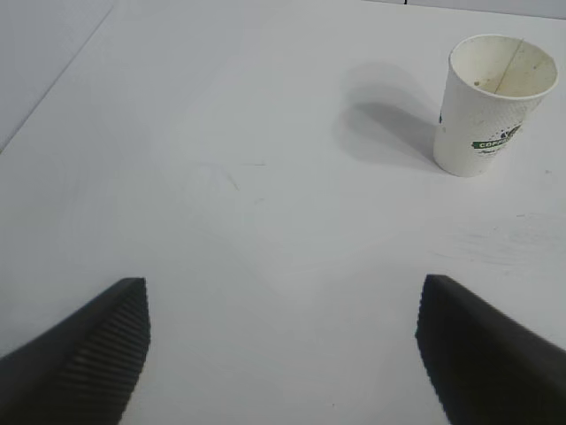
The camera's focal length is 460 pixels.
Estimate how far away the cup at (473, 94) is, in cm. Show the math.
Physical span ≈ 8.0 cm
Edge pixels: (448, 73), (517, 129)
Span in the image = √((517 - 448)² + (129 - 73)²) = 89 px
Depth = focal length · physical span / span in the image = 460 · 8.0 / 89 = 41.3 cm
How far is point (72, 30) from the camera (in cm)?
59.0
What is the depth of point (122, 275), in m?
0.406
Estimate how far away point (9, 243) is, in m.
0.426
